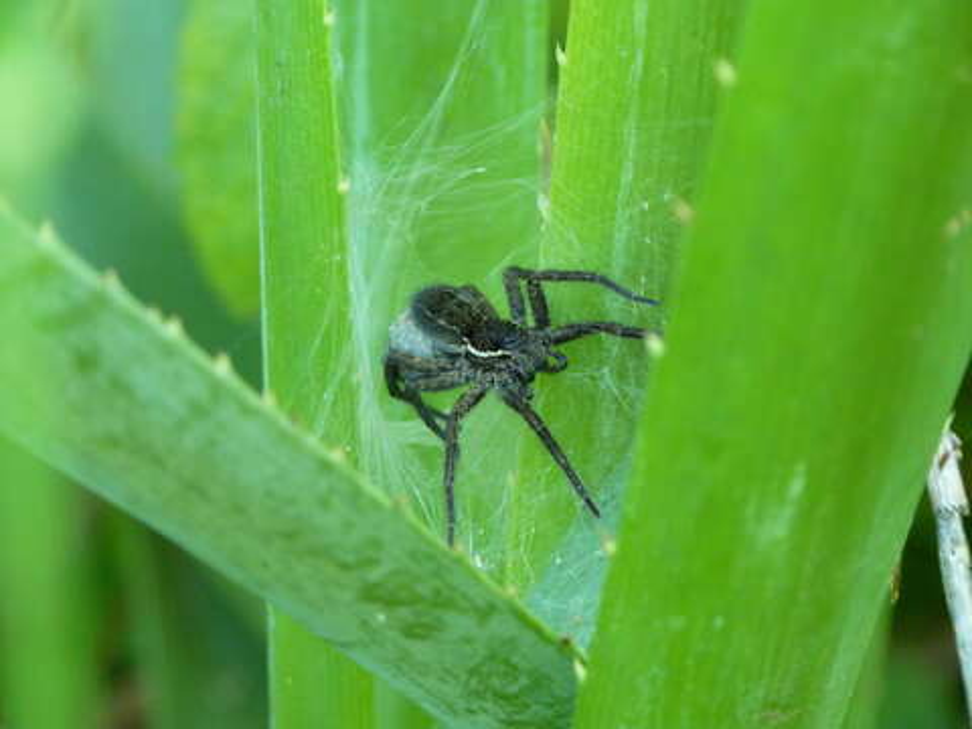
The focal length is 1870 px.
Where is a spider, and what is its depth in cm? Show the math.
Location: (489, 359)
Opposite edges: (406, 401), (624, 288)
Apparent span = sqrt((624 - 406)^2 + (401 - 288)^2) = 246 px
True span: about 2.6 cm
Distance from the camera = focal length * true span / apparent span = 1870 * 2.6 / 246 = 19.8 cm
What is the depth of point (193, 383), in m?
0.119
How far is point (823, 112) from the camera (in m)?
0.115
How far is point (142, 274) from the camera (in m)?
0.223
